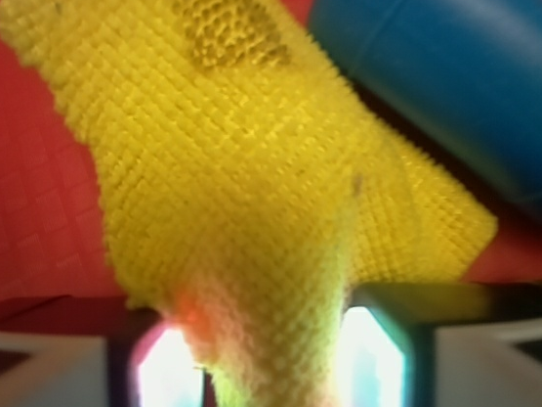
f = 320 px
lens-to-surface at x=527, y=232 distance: 0.091 m
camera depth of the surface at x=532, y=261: 0.092 m
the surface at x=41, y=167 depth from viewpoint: 0.083 m
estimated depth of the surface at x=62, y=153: 0.083 m
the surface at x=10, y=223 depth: 0.082 m
